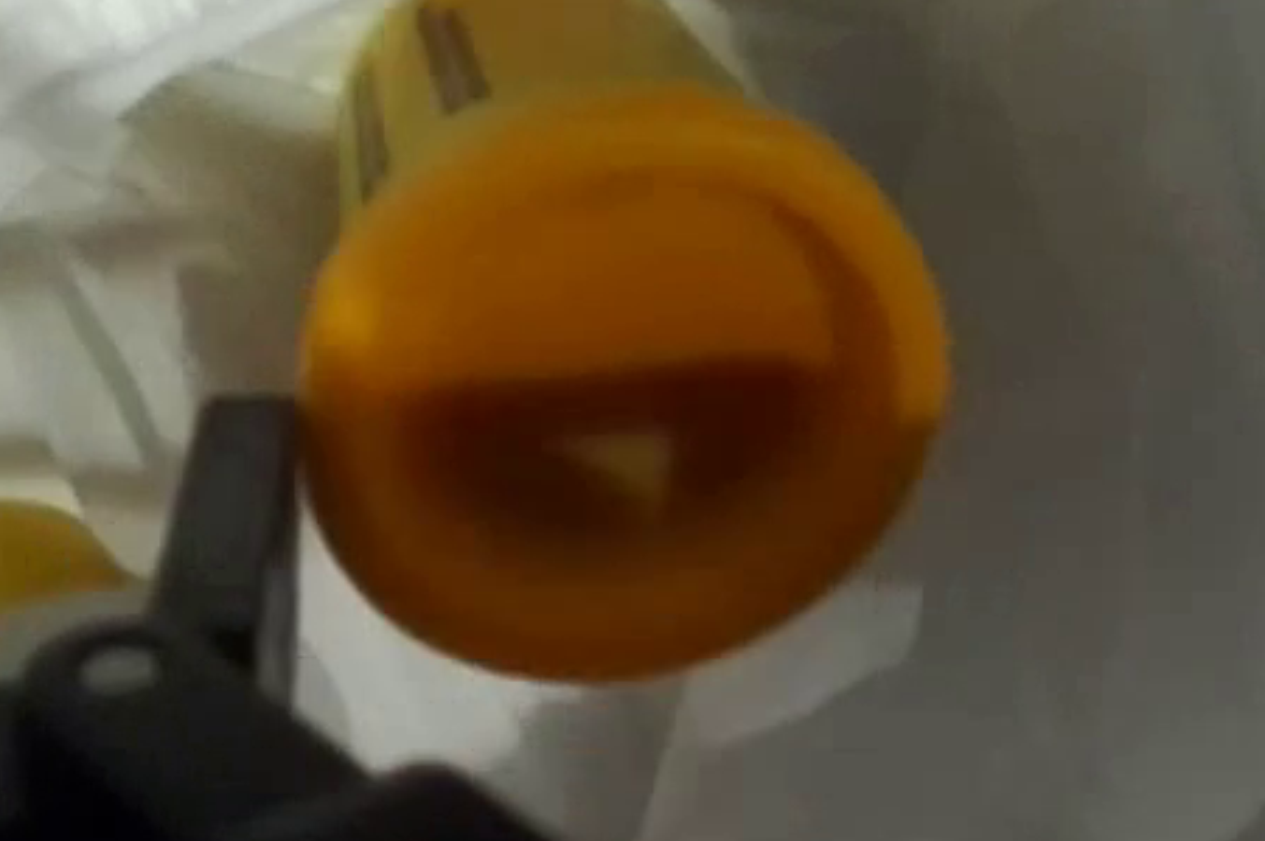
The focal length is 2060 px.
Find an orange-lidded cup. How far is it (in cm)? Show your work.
Pixel: (626, 388)
Opposite edges: (364, 596), (775, 110)
Size in pixels = sqrt((775 - 364)**2 + (596 - 110)**2) = 636 px
Real size ~ 4.8 cm
Distance from the camera = focal length * real size / size in pixels = 2060 * 4.8 / 636 = 15.5 cm
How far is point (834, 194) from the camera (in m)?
0.147
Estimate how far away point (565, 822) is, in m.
0.235
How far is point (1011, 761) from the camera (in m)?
0.222
